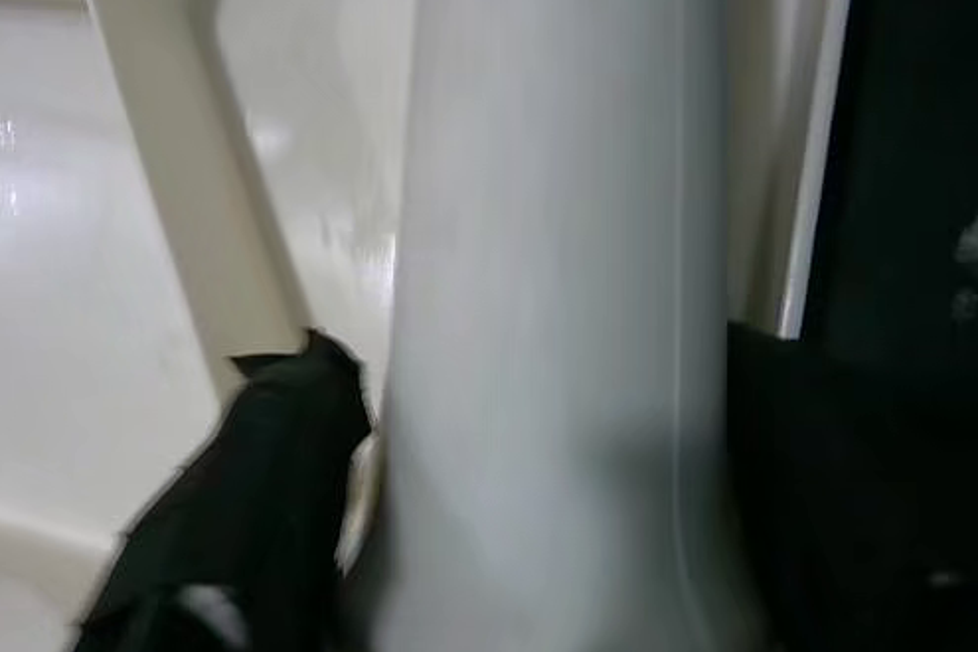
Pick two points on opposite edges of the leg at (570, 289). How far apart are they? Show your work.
True size ≈ 3.5 cm
Opposite edges: (393, 299), (723, 281)
Size in pixels = √((723 − 393)² + (299 − 281)²) = 330 px
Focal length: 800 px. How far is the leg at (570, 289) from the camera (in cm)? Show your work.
Distance = focal length × true size ÷ size in pixels = 800 × 3.5 ÷ 330 = 8.5 cm
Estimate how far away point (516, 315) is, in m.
0.08
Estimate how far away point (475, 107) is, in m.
0.08
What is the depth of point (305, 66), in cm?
15.4
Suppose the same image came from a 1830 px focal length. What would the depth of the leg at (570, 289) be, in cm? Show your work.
Distance = focal length × true size ÷ size in pixels = 1830 × 3.5 ÷ 330 = 19.4 cm
